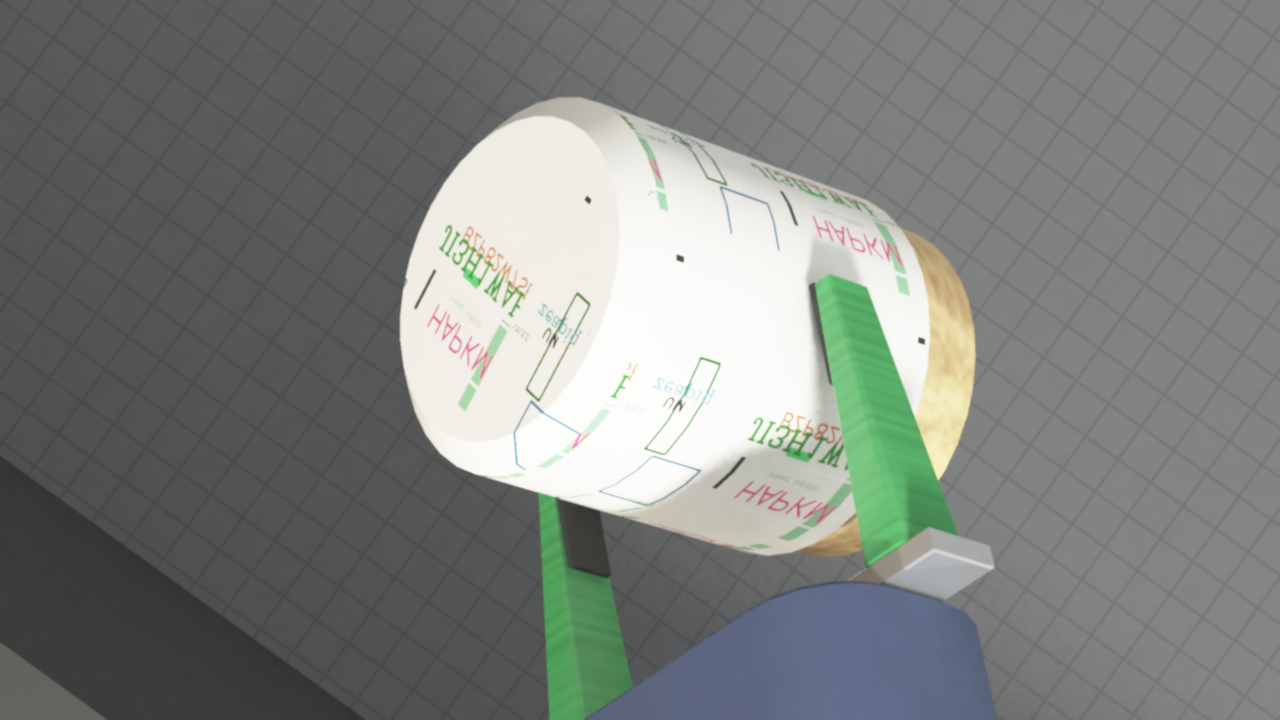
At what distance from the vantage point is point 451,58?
197.1 cm

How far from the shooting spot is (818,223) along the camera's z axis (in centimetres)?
102.9

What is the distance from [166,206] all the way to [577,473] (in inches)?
38.64

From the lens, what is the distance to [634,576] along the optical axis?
6.417 feet

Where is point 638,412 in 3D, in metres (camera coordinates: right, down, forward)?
(0.000, 0.011, 0.994)

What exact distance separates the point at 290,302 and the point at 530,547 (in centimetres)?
14.3

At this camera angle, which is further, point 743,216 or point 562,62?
point 562,62

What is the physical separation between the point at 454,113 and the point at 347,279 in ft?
0.271

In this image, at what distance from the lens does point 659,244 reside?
38.90 inches

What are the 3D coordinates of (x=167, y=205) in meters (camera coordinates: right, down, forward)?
(-0.197, -0.064, 1.966)

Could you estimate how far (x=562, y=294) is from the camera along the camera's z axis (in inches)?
39.32

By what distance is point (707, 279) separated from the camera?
39.21 inches

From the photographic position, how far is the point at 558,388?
3.255ft

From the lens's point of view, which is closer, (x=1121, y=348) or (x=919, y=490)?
(x=919, y=490)

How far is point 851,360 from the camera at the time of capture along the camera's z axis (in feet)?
3.264

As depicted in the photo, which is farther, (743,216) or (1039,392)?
(1039,392)

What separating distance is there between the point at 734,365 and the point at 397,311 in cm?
96.9
